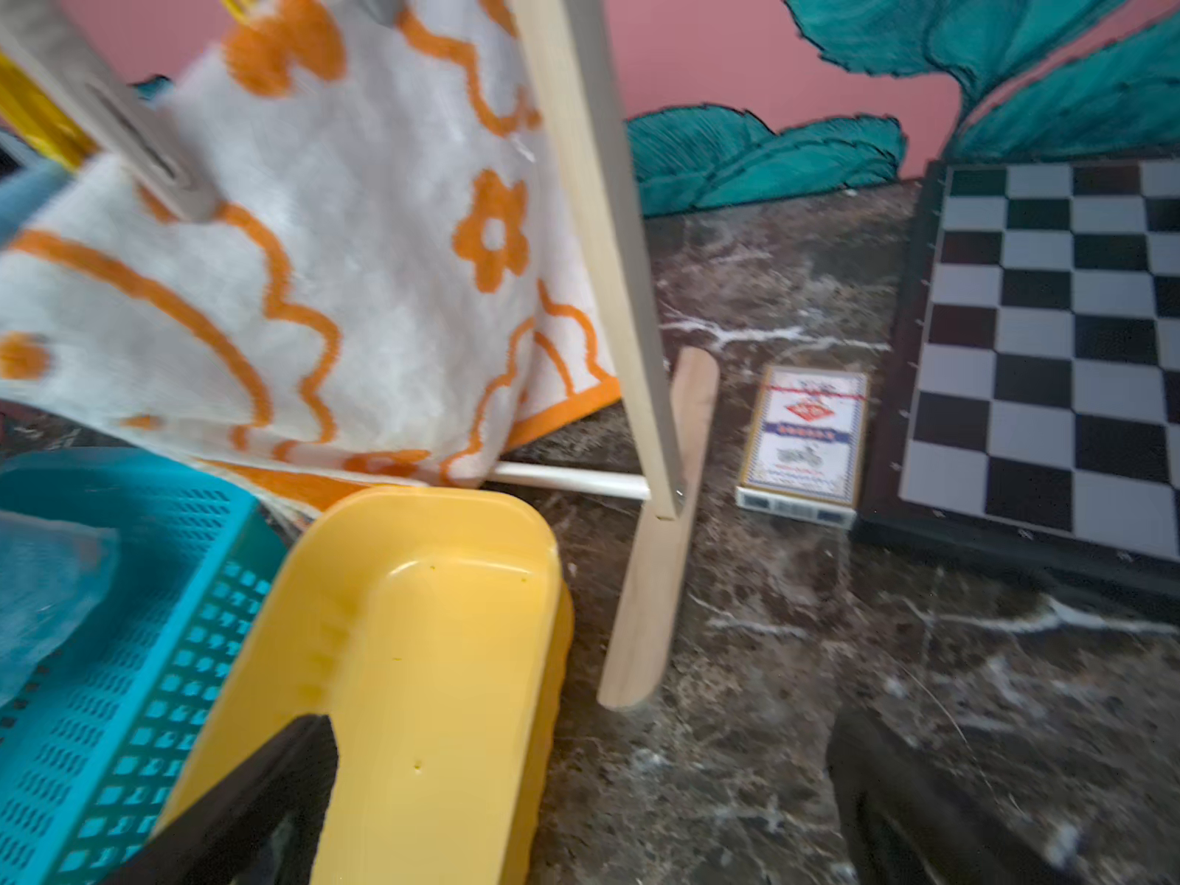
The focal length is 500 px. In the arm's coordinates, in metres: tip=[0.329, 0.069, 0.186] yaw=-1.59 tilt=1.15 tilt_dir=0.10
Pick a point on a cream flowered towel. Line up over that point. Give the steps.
Cream flowered towel: pixel (332, 268)
Where the gripper would land: (672, 818)
Gap right in the image: about -0.085 m
Gap up in the image: about 0.140 m
Image right, in the arm's axes = (cos(yaw), sin(yaw)) = (cos(-1.59), sin(-1.59)) = (-0.019, -1.000)
Image up, in the arm's axes = (-sin(yaw), cos(yaw)) = (1.000, -0.019)
Move = gap right * image right + gap up * image up = -0.085 * (-0.019, -1.000) + 0.140 * (1.000, -0.019) = (0.142, 0.082) m
Goal = tip + move = (0.329, 0.069) + (0.142, 0.082) = (0.471, 0.151) m
Length of the move = sqrt(0.142^2 + 0.082^2) = 0.164 m
Lined up to begin with (within 0.02 m)? 0.164 >= 0.02, so no
